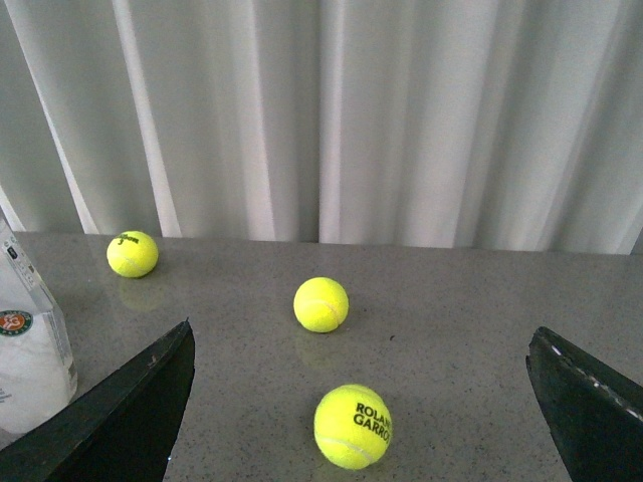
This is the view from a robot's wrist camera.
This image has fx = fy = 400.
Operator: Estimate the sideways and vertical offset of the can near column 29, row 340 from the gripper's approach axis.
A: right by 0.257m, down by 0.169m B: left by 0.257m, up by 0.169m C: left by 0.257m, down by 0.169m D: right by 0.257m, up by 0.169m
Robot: C
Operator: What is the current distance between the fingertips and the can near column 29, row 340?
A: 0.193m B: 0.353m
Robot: B
